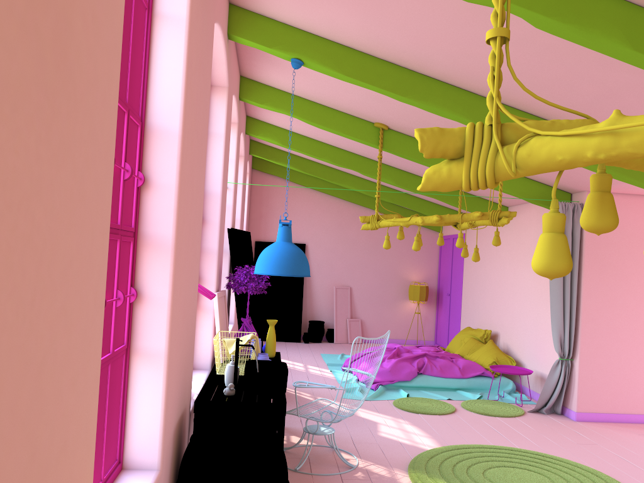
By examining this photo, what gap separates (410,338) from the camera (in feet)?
42.7

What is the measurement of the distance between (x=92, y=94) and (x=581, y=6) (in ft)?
9.56

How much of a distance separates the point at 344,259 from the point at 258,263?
7.96m

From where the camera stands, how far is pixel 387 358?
8.62m

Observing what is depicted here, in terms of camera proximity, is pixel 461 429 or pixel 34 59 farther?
pixel 461 429

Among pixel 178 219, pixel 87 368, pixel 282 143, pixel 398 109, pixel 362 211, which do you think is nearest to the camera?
pixel 87 368

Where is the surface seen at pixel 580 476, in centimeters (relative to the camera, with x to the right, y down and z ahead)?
(232, 204, 499)

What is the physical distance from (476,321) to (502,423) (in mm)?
3944

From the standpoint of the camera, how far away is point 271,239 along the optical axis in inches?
502

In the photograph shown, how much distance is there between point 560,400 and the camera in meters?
7.29

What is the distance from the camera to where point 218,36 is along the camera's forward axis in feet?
15.7

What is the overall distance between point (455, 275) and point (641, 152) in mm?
10935

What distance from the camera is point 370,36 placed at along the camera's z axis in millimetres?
4783

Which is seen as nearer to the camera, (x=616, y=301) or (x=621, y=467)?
(x=621, y=467)

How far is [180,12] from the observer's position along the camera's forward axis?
296 cm

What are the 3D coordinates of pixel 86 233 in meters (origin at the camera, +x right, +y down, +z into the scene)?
(-0.63, -0.04, 1.49)

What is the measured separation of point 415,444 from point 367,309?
718 centimetres

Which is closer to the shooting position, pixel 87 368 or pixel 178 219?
pixel 87 368

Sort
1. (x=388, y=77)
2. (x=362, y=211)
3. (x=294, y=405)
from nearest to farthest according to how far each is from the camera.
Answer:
1. (x=388, y=77)
2. (x=294, y=405)
3. (x=362, y=211)

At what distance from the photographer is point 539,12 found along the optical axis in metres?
3.20

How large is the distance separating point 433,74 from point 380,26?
827 mm

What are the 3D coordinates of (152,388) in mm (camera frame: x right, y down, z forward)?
(-887, 735, 2918)

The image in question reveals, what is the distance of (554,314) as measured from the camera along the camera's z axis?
7208 mm
